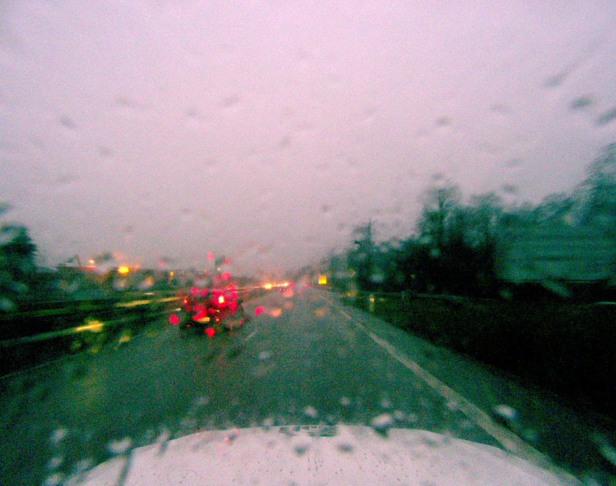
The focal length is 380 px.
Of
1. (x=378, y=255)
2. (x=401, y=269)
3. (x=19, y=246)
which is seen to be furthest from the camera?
(x=19, y=246)

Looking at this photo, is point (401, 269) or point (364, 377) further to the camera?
point (401, 269)

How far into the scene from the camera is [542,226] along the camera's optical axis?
9.87m

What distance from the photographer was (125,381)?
5764 millimetres

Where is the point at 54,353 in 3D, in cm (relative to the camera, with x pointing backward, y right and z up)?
(-859, -592, -255)

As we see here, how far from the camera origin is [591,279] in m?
9.54

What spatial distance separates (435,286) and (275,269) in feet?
190

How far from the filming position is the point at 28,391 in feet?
17.2

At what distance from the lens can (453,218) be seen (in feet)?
34.2

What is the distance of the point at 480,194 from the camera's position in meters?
10.2

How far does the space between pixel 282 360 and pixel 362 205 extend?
87.1ft

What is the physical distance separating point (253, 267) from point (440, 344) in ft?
195

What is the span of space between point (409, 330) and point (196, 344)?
6805mm

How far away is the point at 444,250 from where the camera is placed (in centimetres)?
1063

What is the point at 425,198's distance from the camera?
10736 mm

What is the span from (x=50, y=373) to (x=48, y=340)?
14.3 ft

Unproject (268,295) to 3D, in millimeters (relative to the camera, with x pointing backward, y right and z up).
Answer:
(-67057, -7145, -9315)

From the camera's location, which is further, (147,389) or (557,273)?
(557,273)

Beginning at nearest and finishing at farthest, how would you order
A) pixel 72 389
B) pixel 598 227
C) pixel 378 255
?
pixel 72 389
pixel 598 227
pixel 378 255

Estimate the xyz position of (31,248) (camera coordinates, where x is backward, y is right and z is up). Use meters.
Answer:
(-49.78, -36.42, -0.77)

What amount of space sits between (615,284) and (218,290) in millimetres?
10294

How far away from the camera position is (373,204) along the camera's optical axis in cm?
3297

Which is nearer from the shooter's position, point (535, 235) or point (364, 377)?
point (364, 377)
